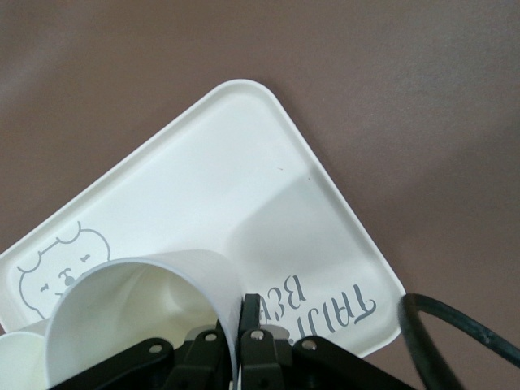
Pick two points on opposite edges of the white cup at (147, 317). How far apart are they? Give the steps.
Actual size ~ 7.4 cm
Endpoints: (51, 319), (239, 316)
Size in the image = sqrt((239 - 51)**2 + (319 - 316)**2) = 188 px
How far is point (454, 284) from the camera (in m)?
0.220
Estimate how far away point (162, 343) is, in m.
0.113
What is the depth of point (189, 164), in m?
0.249
